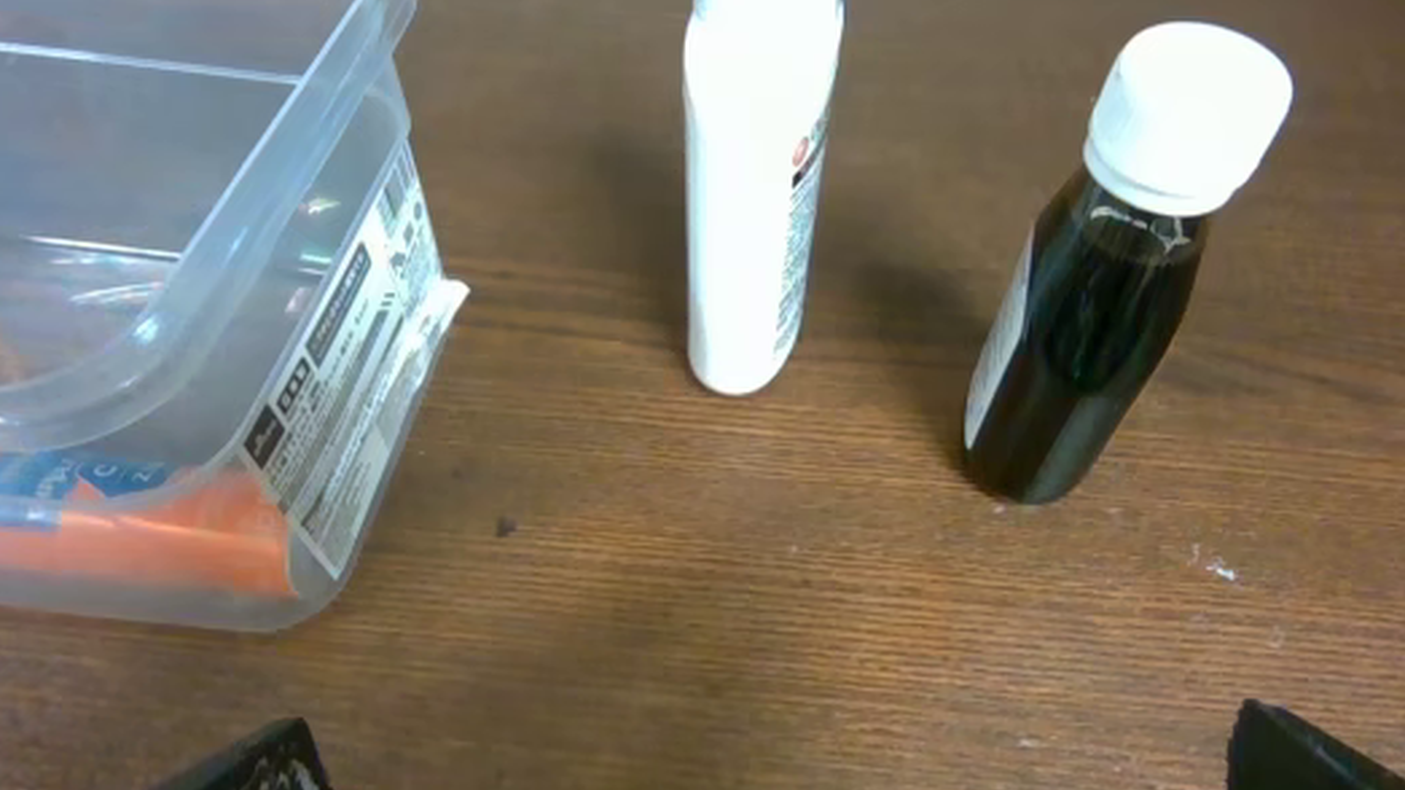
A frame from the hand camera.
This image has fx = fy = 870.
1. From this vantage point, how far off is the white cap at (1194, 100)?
approximately 14.9 cm
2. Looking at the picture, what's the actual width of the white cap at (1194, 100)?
approximately 3.0 cm
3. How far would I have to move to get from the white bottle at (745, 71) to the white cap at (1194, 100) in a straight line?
approximately 8.1 cm
